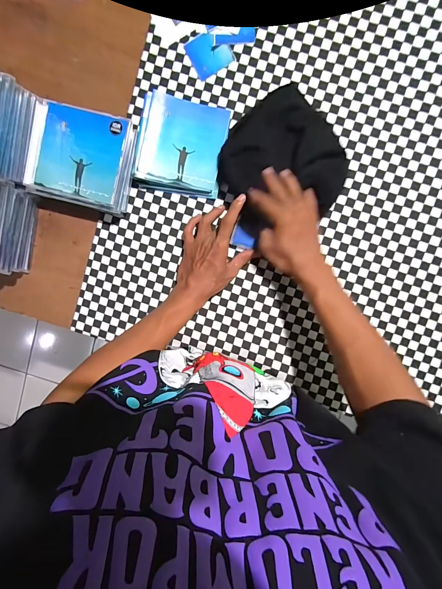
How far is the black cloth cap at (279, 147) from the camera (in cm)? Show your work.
Opposite edges: (262, 98), (321, 217)
True size ~ 20.4 cm
Apparent size = sqrt((321 - 262)**2 + (217 - 98)**2) = 133 px
Focal length ~ 280 px
Distance = focal length * true size / apparent size = 280 * 20.4 / 133 = 42.9 cm
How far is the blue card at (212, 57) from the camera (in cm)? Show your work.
Opposite edges: (196, 36), (216, 73)
True size ~ 6.6 cm
Apparent size = sqrt((216 - 196)**2 + (73 - 36)**2) = 42 px
Distance = focal length * true size / apparent size = 280 * 6.6 / 42 = 44.0 cm
